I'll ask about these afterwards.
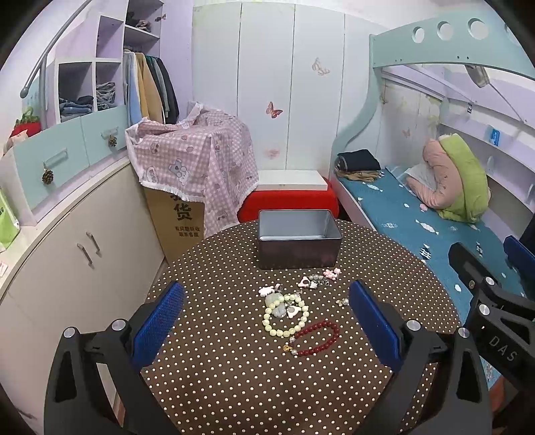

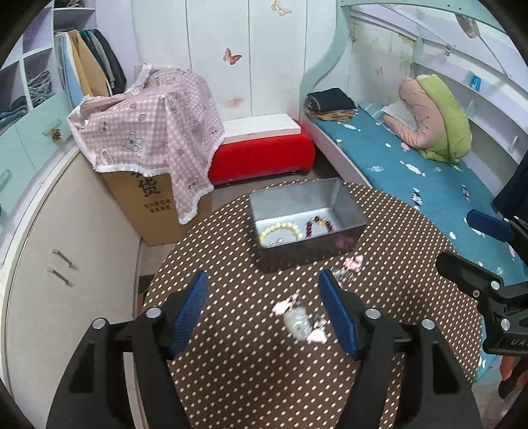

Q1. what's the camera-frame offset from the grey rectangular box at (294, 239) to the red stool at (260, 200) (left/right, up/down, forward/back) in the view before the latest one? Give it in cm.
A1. left: 9.6 centimetres, up: 19.5 centimetres, forward: 111.8 centimetres

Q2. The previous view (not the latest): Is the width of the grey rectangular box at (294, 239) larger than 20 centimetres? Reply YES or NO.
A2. NO

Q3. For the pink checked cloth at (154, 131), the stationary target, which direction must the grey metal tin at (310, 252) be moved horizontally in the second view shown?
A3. left

